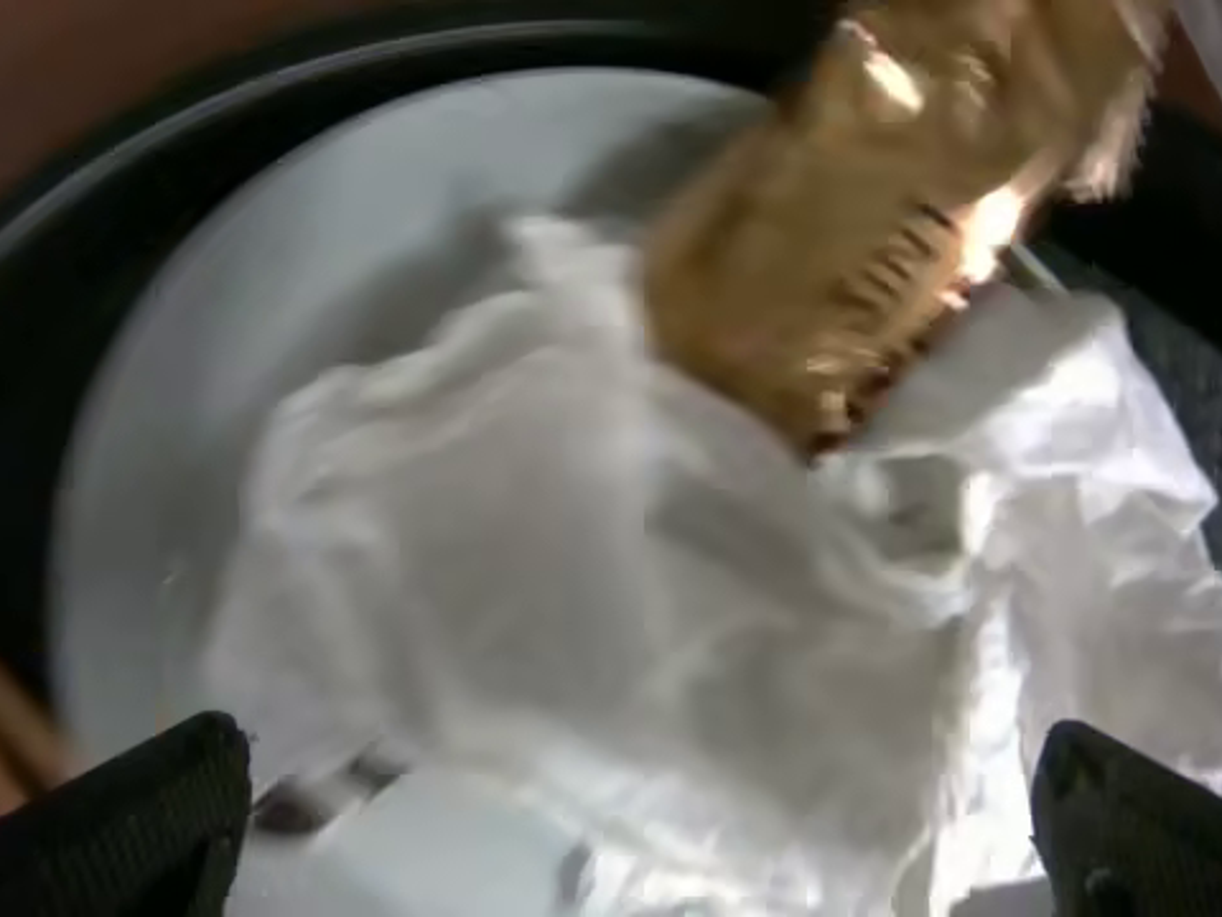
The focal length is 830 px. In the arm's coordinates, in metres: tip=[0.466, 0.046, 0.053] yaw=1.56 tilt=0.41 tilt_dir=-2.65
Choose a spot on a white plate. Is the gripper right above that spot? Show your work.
White plate: pixel (189, 411)
Where the gripper would land: (678, 674)
Gap right in the picture: about -0.102 m
Gap up in the picture: about 0.039 m
Picture right, in the arm's axes = (cos(yaw), sin(yaw)) = (cos(1.56), sin(1.56)) = (0.011, 1.000)
Picture up, in the arm's axes = (-sin(yaw), cos(yaw)) = (-1.000, 0.011)
Move = gap right * picture right + gap up * picture up = -0.102 * (0.011, 1.000) + 0.039 * (-1.000, 0.011) = (-0.040, -0.102) m
New position = tip + move = (0.466, 0.046) + (-0.040, -0.102) = (0.426, -0.056) m
Distance to move = sqrt((-0.040)^2 + (-0.102)^2) = 0.110 m
Lined up (within 0.02 m)? 0.110 >= 0.02, so no
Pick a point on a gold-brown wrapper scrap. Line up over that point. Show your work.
Gold-brown wrapper scrap: pixel (887, 205)
Where the gripper would land: (678, 674)
Gap right in the picture: about 0.028 m
Gap up in the picture: about 0.068 m
Picture right, in the arm's axes = (cos(yaw), sin(yaw)) = (cos(1.56), sin(1.56)) = (0.011, 1.000)
Picture up, in the arm's axes = (-sin(yaw), cos(yaw)) = (-1.000, 0.011)
Move = gap right * picture right + gap up * picture up = 0.028 * (0.011, 1.000) + 0.068 * (-1.000, 0.011) = (-0.068, 0.029) m
New position = tip + move = (0.466, 0.046) + (-0.068, 0.029) = (0.398, 0.075) m
Distance to move = sqrt((-0.068)^2 + 0.029^2) = 0.074 m
Lined up before moving (within 0.02 m)? 0.074 >= 0.02, so no
